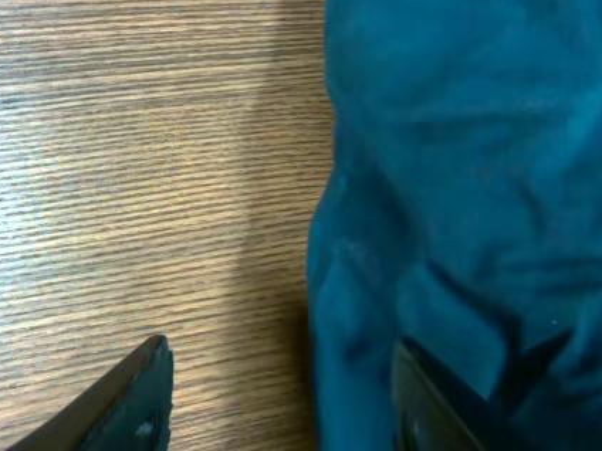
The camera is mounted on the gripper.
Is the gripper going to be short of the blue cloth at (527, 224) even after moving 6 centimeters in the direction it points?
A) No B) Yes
B
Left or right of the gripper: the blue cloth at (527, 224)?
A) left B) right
B
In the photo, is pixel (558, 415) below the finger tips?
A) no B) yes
B
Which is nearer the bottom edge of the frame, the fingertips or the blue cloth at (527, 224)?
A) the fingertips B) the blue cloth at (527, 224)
A
